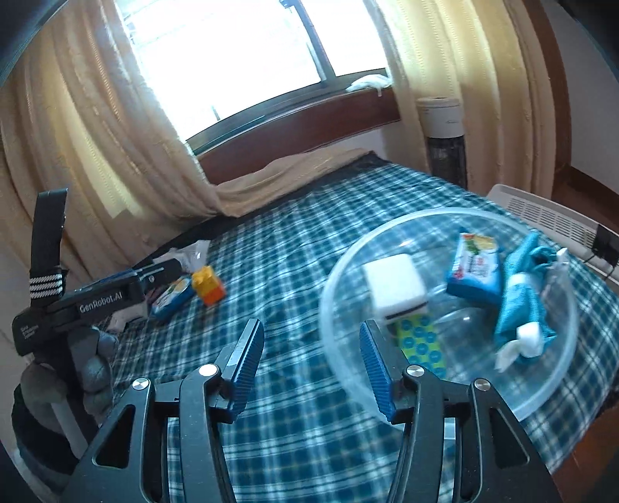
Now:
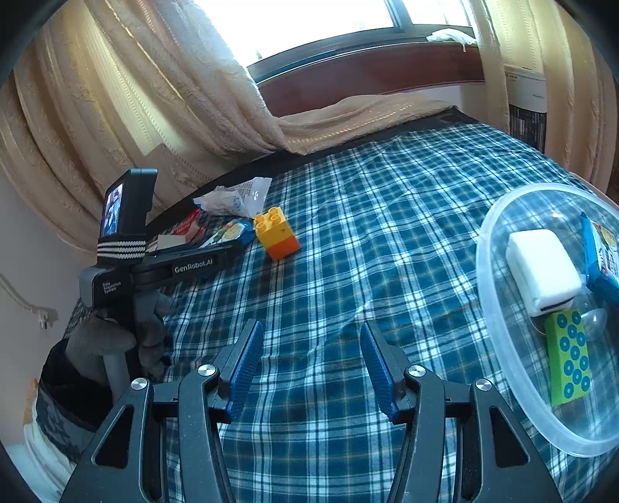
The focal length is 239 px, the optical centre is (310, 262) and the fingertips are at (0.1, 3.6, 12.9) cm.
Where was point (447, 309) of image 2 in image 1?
[314, 327]
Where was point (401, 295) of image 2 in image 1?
[283, 321]
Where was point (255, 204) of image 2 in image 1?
[198, 262]
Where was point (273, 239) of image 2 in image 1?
[205, 289]
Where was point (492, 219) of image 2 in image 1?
[347, 257]
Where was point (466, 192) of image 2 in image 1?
[351, 235]
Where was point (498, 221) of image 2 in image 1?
[360, 256]
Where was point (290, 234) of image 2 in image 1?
[217, 285]
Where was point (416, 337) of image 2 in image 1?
[290, 348]
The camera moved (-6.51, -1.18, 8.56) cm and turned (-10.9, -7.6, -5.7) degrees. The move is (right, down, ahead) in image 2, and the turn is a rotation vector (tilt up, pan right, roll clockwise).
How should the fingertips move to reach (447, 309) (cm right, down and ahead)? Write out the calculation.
Same point in image 1: (314, 327)
Lens distortion: too large to triangulate
Depth by eye ~ 14.3 cm
Right of the camera ~ 9.5 cm
Down from the camera ~ 3.3 cm
From the fingertips = (right, down, depth) - fingertips = (9.5, 3.3, 14.3) - (0.1, 3.6, 12.9) = (9.4, -0.3, 1.4) cm
Between the fingers? no
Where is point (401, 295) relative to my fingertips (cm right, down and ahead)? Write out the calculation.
Same point in image 1: (283, 321)
Lens distortion: too large to triangulate
Depth by eye ~ 16.6 cm
Right of the camera ~ 6.7 cm
Down from the camera ~ 2.4 cm
From the fingertips = (right, down, depth) - fingertips = (6.7, 2.4, 16.6) - (0.1, 3.6, 12.9) = (6.6, -1.2, 3.7) cm
Between the fingers? no
